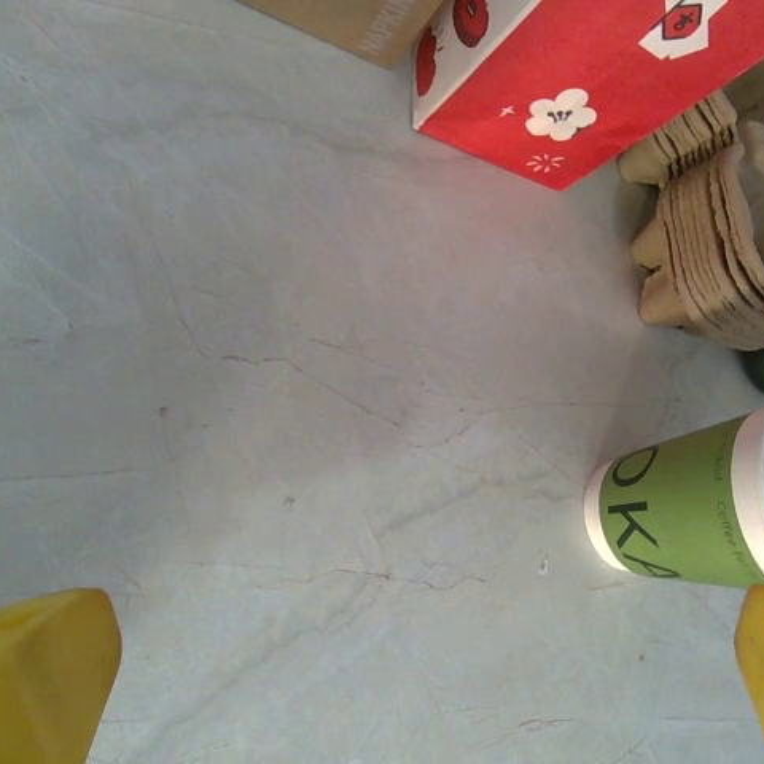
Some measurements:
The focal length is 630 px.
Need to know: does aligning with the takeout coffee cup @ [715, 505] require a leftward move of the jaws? nope
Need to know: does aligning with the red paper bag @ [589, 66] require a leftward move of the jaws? nope
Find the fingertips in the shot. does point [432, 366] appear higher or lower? higher
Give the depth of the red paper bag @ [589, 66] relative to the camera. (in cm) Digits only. 29.2
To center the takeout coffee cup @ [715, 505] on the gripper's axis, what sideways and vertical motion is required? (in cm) right by 12.3 / down by 8.8
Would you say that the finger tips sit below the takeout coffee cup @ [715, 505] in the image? yep
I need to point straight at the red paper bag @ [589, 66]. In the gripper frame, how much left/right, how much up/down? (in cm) right by 7.9 / up by 7.9
